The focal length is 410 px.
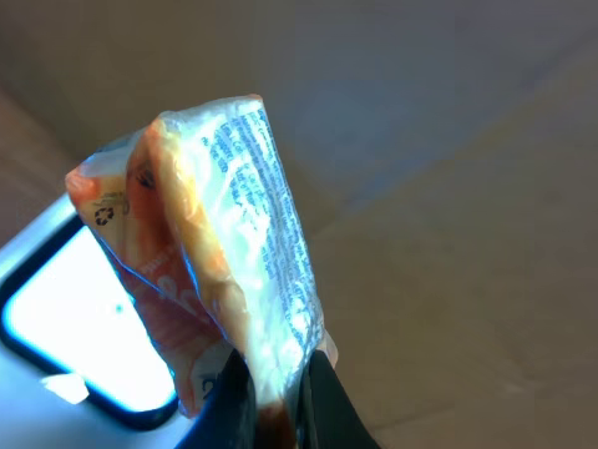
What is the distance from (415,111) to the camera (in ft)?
0.593

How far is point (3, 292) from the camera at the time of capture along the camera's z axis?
0.410 ft

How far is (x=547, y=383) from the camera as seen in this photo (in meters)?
0.228

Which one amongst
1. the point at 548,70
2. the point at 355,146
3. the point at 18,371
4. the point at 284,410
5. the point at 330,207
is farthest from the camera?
the point at 330,207

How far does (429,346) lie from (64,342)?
196 millimetres

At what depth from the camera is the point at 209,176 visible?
0.249 ft

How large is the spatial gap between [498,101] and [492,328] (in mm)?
124

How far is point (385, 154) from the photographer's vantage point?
19.5cm

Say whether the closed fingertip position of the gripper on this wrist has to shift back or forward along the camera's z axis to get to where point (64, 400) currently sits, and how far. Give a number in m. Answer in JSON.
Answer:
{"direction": "forward", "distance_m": 0.031}

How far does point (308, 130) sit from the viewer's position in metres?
0.202

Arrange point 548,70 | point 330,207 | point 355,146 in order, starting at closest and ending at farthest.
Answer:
point 548,70
point 355,146
point 330,207

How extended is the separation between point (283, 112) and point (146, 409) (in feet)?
0.469

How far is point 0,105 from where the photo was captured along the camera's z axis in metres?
0.235

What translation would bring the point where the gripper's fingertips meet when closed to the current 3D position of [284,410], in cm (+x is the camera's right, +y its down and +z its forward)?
(-0.1, 0.2, -1.6)

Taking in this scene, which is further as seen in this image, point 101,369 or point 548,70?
point 548,70

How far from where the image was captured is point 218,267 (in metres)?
0.075

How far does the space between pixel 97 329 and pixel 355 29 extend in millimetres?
156

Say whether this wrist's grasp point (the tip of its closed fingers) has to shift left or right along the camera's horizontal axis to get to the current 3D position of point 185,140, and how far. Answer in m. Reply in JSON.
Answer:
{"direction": "left", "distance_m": 0.019}

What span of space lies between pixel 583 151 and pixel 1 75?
1.046ft

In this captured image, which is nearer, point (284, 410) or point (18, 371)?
point (284, 410)

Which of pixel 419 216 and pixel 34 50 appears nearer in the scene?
pixel 419 216

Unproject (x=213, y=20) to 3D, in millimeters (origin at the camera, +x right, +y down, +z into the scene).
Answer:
(-41, -98, 192)

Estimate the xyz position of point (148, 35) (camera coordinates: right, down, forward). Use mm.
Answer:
(-78, -99, 208)

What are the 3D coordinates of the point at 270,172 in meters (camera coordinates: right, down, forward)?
(-0.007, -0.012, 0.096)

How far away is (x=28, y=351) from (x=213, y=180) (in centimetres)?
9.6

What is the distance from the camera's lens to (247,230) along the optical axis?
3.24 inches

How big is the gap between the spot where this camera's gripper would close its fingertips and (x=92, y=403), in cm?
7.8
